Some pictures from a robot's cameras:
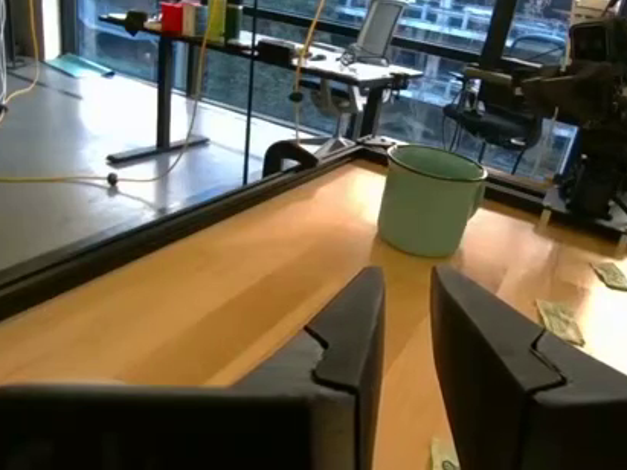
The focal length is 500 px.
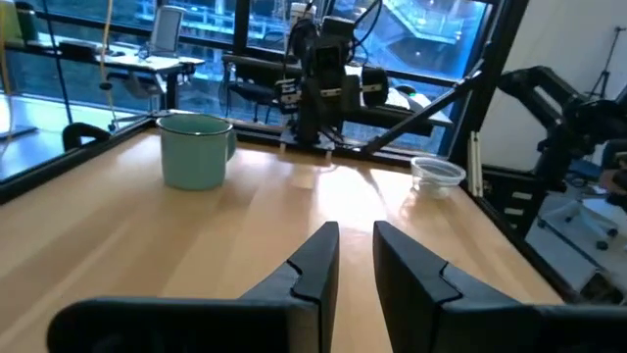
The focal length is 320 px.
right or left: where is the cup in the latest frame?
Left.
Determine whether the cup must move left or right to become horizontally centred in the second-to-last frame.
Left.
